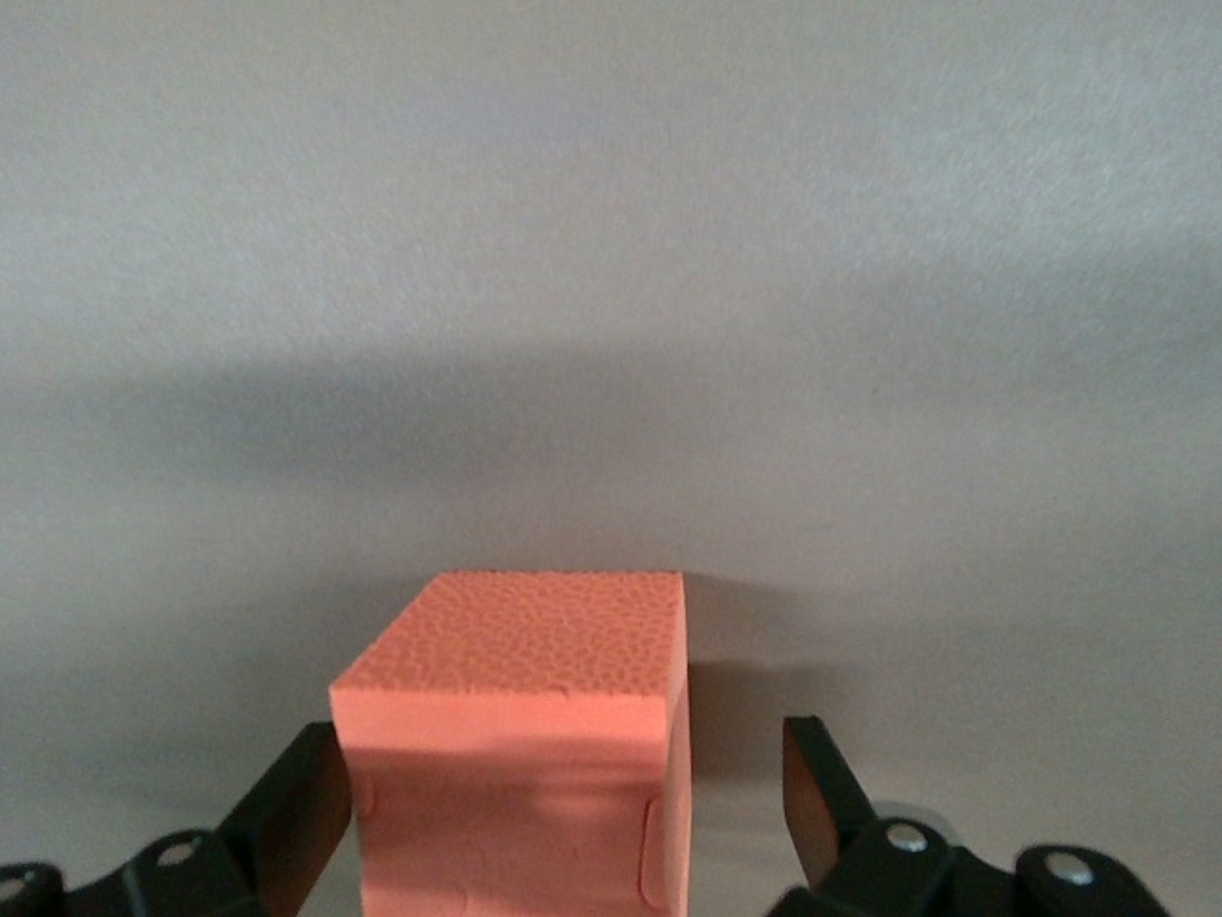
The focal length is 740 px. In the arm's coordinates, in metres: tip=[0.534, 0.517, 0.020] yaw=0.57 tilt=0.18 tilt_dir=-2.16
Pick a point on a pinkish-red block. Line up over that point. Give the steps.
Pinkish-red block: at (510, 721)
Going straight down, the gripper lands at: (567, 730)
Error right in the image ≈ -0.001 m
Error up in the image ≈ 0.023 m
Image right, in the arm's axes = (cos(yaw), sin(yaw)) = (cos(0.57), sin(0.57)) = (0.842, 0.540)
Image up, in the arm's axes = (-sin(yaw), cos(yaw)) = (-0.540, 0.842)
Move = error right · image right + error up · image up = -0.001 · (0.842, 0.540) + 0.023 · (-0.540, 0.842) = (-0.013, 0.019) m
New position = tip + move = (0.534, 0.517) + (-0.013, 0.019) = (0.521, 0.536) m
Distance to move = √((-0.013)² + 0.019²) = 0.023 m
Lined up before the move (within 0.02 m)? 0.023 ≥ 0.02, so no
